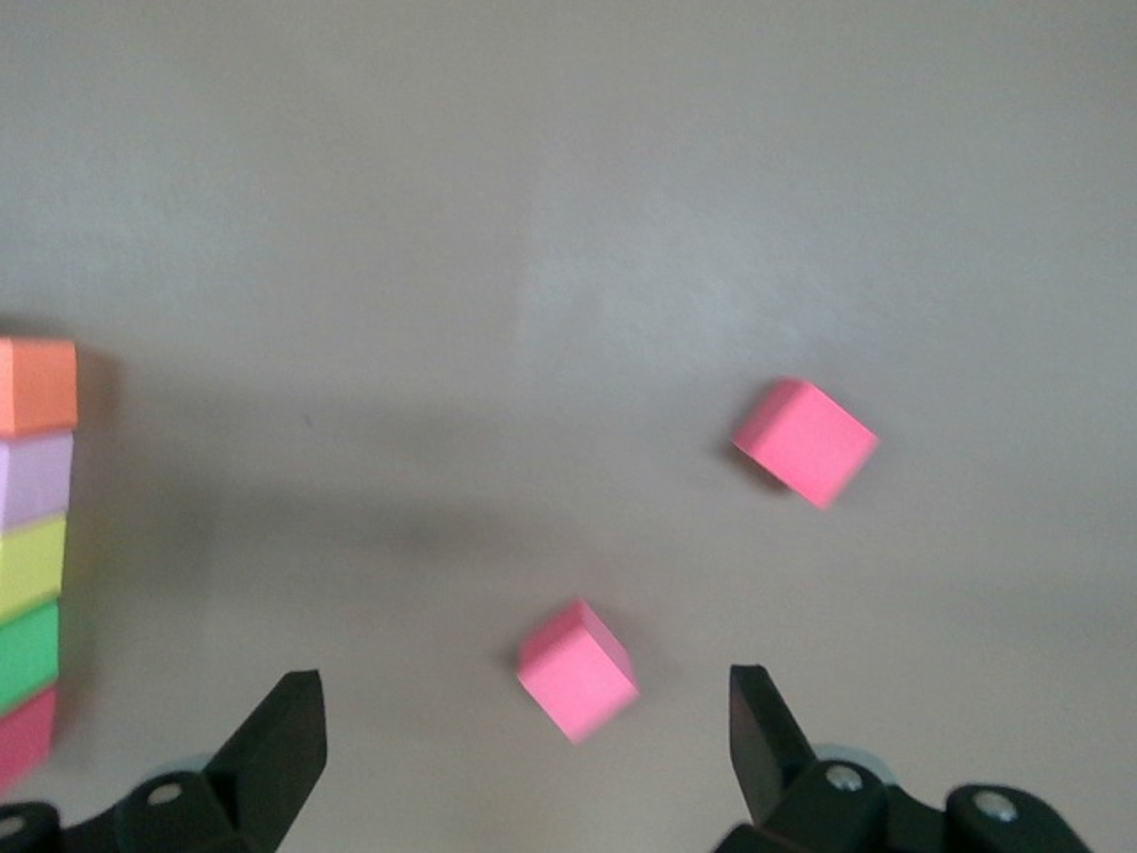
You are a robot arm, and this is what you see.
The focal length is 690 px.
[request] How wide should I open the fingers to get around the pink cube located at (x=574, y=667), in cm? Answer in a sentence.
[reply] It measures about 7.0 centimetres.
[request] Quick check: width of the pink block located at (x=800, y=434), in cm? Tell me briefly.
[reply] Just about 7.8 centimetres.
